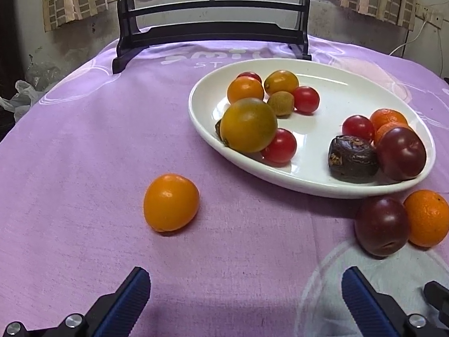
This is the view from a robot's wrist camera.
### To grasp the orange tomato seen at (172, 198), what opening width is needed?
0.036m

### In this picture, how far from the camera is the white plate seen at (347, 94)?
0.284m

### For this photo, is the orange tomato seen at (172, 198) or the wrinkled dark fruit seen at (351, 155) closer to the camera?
The orange tomato

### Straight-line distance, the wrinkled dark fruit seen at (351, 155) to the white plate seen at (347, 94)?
0.168m

